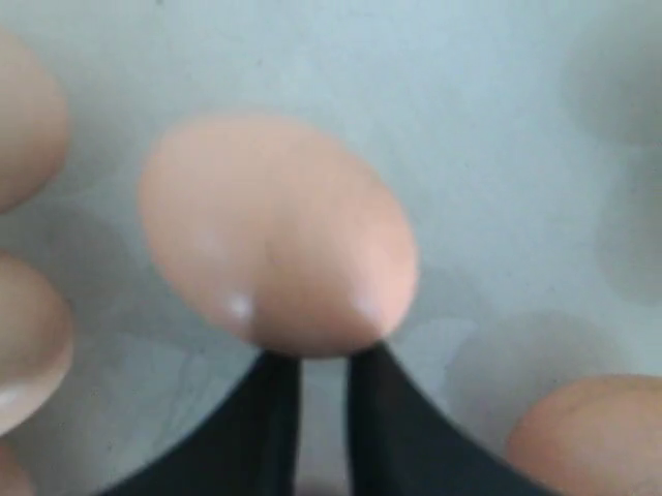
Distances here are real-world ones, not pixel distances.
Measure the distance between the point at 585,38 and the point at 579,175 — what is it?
0.03 metres

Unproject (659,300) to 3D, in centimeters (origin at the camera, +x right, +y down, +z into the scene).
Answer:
(9.0, 2.0, 14.1)

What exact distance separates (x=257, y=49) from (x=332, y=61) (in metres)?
0.02

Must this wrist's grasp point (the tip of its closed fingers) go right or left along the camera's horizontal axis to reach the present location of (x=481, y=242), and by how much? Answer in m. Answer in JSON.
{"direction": "right", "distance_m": 0.040}

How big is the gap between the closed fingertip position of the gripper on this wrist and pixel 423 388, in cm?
3.3

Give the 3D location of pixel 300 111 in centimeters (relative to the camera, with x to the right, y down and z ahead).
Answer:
(-0.7, -2.9, 12.5)

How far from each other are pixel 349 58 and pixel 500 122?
0.137 ft

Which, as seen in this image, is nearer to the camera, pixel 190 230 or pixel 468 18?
pixel 190 230

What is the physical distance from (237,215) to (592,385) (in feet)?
0.28

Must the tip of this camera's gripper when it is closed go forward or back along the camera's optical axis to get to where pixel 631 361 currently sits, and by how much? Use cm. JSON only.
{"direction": "forward", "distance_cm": 2.2}

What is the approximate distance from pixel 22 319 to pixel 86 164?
0.04 meters

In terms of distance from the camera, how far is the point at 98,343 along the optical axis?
0.13m

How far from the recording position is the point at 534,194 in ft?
0.44

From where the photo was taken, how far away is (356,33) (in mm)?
125

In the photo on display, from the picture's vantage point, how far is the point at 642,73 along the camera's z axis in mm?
133

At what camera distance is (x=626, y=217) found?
13.7 cm

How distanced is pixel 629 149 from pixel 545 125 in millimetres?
24

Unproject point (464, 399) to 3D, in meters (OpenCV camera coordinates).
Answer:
(0.037, 0.047, 0.138)

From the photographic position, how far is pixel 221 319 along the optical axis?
0.10 m

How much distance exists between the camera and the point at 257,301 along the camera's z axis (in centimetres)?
9.2

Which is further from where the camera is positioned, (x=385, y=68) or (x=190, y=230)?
(x=385, y=68)

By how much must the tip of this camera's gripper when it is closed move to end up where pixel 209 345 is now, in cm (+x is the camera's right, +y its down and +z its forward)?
(-3.0, -0.2, 1.0)

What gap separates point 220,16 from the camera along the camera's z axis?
0.12 metres

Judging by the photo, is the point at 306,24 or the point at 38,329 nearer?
the point at 38,329

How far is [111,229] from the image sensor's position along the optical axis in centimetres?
12.4
